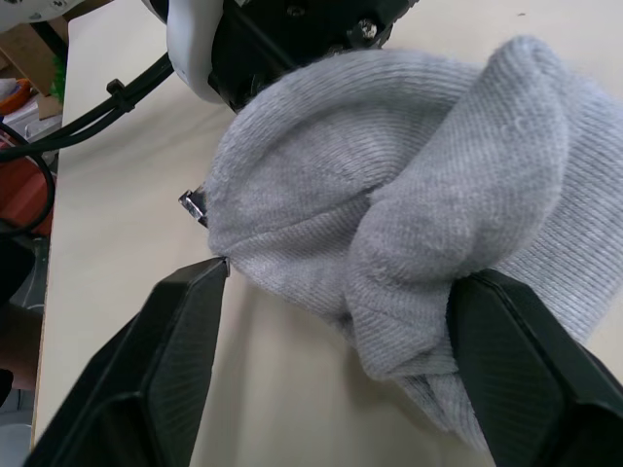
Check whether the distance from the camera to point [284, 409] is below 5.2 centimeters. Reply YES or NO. NO
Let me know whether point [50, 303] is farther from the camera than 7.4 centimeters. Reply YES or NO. YES
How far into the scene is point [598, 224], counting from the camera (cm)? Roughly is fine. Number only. 8
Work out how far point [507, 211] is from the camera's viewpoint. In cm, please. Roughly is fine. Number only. 6
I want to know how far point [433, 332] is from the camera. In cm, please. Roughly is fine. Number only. 8
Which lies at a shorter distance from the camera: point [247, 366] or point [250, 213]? point [250, 213]
